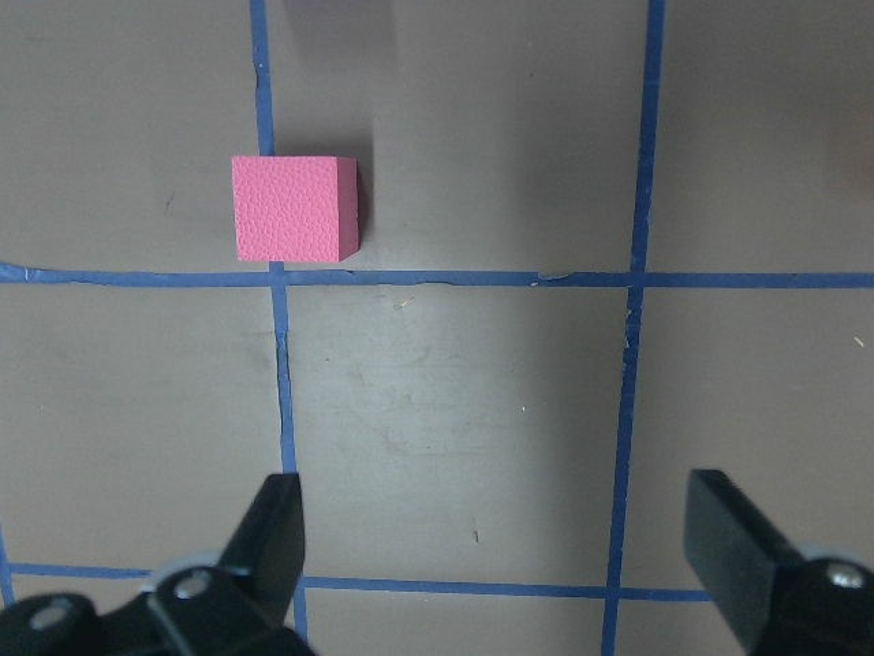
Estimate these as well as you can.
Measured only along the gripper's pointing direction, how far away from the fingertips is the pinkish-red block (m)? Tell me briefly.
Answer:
Approximately 0.216m.
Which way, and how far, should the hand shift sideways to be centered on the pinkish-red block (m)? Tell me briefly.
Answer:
Just about 0.102m left.
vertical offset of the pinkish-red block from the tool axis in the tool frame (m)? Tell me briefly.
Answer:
About 0.064m up.
